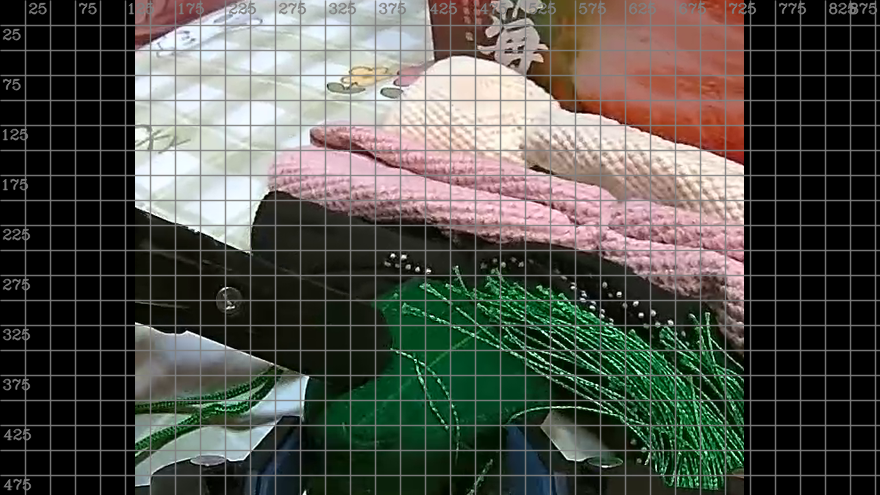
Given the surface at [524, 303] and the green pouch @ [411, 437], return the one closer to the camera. The green pouch @ [411, 437].
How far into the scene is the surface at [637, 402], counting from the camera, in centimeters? ~15.8 cm.
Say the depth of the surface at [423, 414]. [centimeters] ~14.9 cm.
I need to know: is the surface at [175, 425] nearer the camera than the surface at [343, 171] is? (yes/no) Yes.
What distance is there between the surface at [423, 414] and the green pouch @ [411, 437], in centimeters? ~0.6 cm.
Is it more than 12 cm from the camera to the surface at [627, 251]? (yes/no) Yes.
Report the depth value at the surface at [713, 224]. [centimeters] ~18.9 cm.
